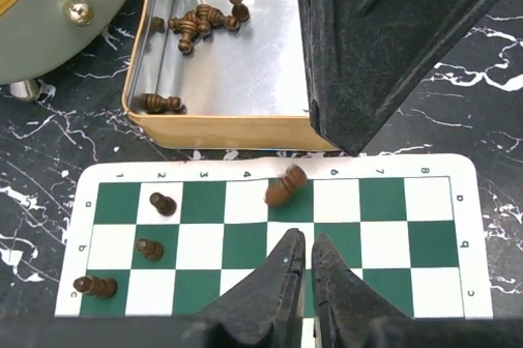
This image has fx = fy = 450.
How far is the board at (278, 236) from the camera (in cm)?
36.4
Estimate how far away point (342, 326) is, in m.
0.073
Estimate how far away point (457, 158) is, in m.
0.370
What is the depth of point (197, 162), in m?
0.383
